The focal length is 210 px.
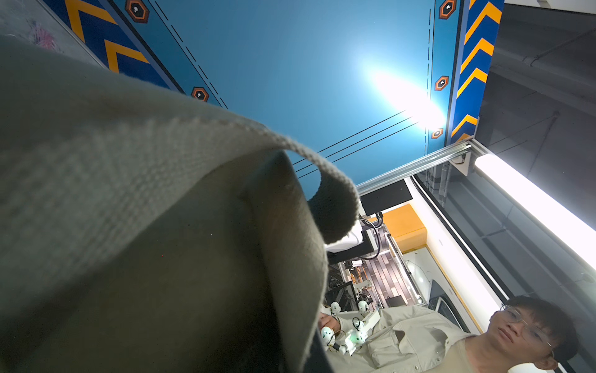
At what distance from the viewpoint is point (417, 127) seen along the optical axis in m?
0.75

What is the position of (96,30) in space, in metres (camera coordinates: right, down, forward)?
(-0.450, -0.328, 0.476)

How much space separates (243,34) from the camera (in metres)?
0.51

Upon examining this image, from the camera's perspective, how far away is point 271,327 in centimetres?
7.9

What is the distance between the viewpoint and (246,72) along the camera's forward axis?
0.57m

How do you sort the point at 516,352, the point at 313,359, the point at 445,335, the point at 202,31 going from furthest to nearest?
the point at 445,335 → the point at 516,352 → the point at 202,31 → the point at 313,359

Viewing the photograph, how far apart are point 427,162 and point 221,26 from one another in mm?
839

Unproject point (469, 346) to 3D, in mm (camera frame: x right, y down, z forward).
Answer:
(673, 581, 786)

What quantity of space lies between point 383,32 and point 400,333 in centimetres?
105.1

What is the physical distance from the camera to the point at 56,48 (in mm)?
375

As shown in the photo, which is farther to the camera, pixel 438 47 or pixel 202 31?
pixel 438 47

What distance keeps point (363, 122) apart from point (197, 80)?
1.731 ft

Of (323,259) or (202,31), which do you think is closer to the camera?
(323,259)

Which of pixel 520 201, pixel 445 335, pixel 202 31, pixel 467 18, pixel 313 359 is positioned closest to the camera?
pixel 313 359

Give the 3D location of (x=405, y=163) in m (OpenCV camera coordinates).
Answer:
(0.473, -0.074, 0.861)

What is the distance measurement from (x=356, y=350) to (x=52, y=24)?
4.358ft

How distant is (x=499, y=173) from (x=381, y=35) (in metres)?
0.59

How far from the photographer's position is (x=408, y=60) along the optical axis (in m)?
0.59

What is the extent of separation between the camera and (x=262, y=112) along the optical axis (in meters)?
0.65

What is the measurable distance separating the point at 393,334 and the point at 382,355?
0.09 meters

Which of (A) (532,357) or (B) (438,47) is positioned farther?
(A) (532,357)

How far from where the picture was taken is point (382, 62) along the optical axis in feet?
1.93

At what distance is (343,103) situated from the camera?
2.153 ft
